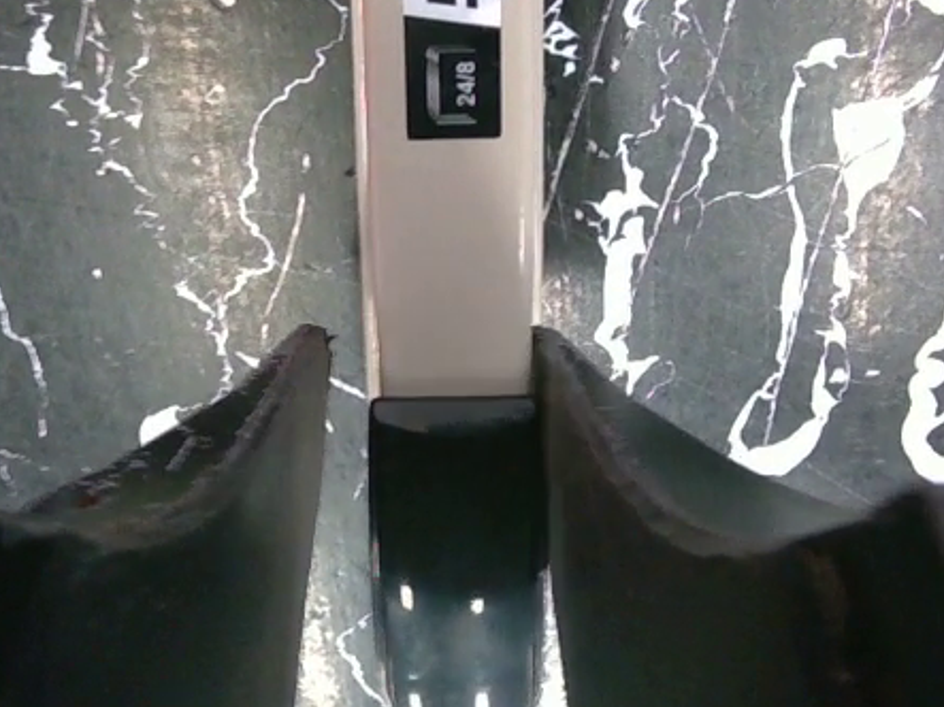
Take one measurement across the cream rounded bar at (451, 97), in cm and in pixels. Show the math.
True span: about 2.8 cm
Endpoints: (356, 97), (542, 97)
Apparent span = 542 - 356 = 186 px
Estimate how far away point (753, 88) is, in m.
0.153
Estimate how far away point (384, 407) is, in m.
0.135
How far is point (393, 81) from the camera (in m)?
0.123
